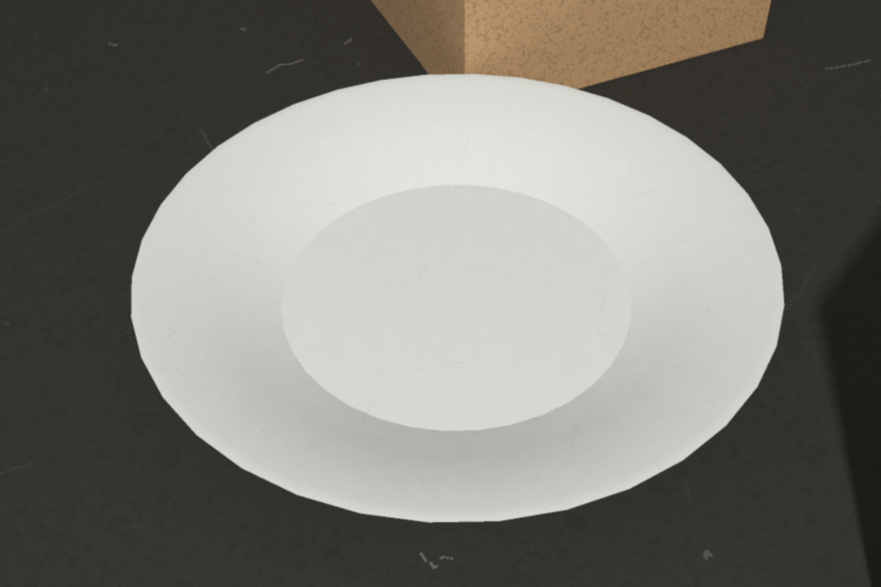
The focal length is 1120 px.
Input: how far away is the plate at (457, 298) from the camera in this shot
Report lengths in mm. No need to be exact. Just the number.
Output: 301
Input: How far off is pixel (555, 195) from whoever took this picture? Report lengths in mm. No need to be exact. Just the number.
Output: 329
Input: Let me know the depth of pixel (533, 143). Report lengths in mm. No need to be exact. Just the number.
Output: 338
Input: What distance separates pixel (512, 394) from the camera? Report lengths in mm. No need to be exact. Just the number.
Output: 276
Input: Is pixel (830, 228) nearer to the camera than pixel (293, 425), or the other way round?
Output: pixel (293, 425)
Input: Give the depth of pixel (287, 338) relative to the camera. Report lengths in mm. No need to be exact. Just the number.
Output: 291
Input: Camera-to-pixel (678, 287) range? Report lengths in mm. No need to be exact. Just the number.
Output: 294
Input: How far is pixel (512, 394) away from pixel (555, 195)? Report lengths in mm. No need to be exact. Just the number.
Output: 77
